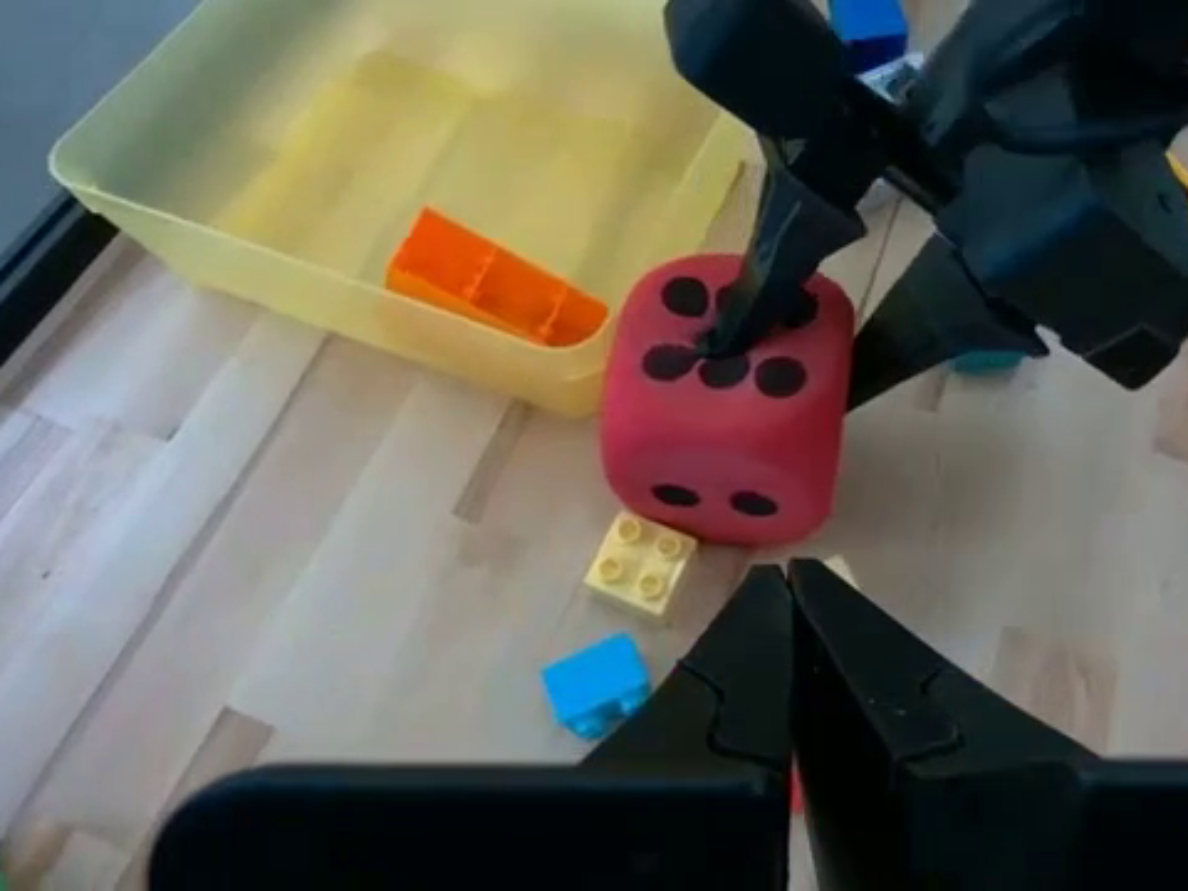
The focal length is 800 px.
**Question:** Based on this photo, what's the distance between the counter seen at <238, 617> and the yellow bin seen at <310, 172>, in mm?
**Answer:** 232

**Question:** Would a ruler show the small yellow block seen at <634, 563> as wider than 14 mm? (yes/no)
**Answer:** yes

**Question:** Estimate the distance between the camera and the blue block seen at <595, 686>. (in mm)
**Answer:** 264

**Question:** Pick the nearer of the yellow bin and the counter.
**Answer:** counter

